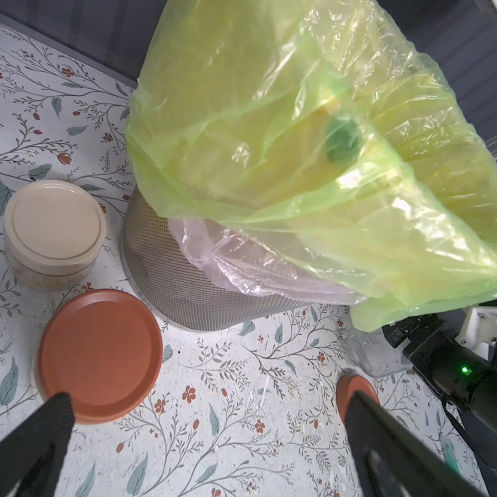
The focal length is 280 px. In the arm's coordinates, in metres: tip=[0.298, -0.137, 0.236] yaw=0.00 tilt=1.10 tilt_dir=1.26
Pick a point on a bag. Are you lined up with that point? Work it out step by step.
Bag: pixel (300, 135)
Going straight down, the gripper lands at: (119, 415)
Offset right in the picture ≈ 0.013 m
Offset up in the picture ≈ 0.084 m
Picture right, in the arm's axes = (cos(yaw), sin(yaw)) = (cos(0.00), sin(0.00)) = (1.000, 0.000)
Picture up, in the arm's axes = (-sin(yaw), cos(yaw)) = (0.000, 1.000)
Move = offset right · picture right + offset up · picture up = 0.013 · (1.000, 0.000) + 0.084 · (0.000, 1.000) = (0.013, 0.084) m
Target = tip + move = (0.298, -0.137) + (0.013, 0.084) = (0.311, -0.053) m
Distance to move = √(0.013² + 0.084²) = 0.085 m
Lined up (within 0.02 m)? 0.085 ≥ 0.02, so no
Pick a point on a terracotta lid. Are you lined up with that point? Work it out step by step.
Terracotta lid: pixel (99, 359)
Going straight down, the gripper lands at: (119, 415)
Offset right in the picture ≈ -0.018 m
Offset up in the picture ≈ 0.030 m
Picture right, in the arm's axes = (cos(yaw), sin(yaw)) = (cos(0.00), sin(0.00)) = (1.000, 0.000)
Picture up, in the arm's axes = (-sin(yaw), cos(yaw)) = (0.000, 1.000)
Move = offset right · picture right + offset up · picture up = -0.018 · (1.000, 0.000) + 0.030 · (0.000, 1.000) = (-0.018, 0.030) m
Target = tip + move = (0.298, -0.137) + (-0.018, 0.030) = (0.280, -0.107) m
Distance to move = √((-0.018)² + 0.030²) = 0.035 m
Lined up (within 0.02 m)? 0.035 ≥ 0.02, so no
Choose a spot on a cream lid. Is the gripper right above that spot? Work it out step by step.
Cream lid: pixel (55, 221)
Going straight down, the gripper lands at: (119, 415)
Offset right in the picture ≈ -0.068 m
Offset up in the picture ≈ 0.136 m
Picture right, in the arm's axes = (cos(yaw), sin(yaw)) = (cos(0.00), sin(0.00)) = (1.000, 0.000)
Picture up, in the arm's axes = (-sin(yaw), cos(yaw)) = (0.000, 1.000)
Move = offset right · picture right + offset up · picture up = -0.068 · (1.000, 0.000) + 0.136 · (0.000, 1.000) = (-0.068, 0.136) m
Target = tip + move = (0.298, -0.137) + (-0.068, 0.136) = (0.230, -0.001) m
Distance to move = √((-0.068)² + 0.136²) = 0.152 m
Lined up (within 0.02 m)? 0.152 ≥ 0.02, so no
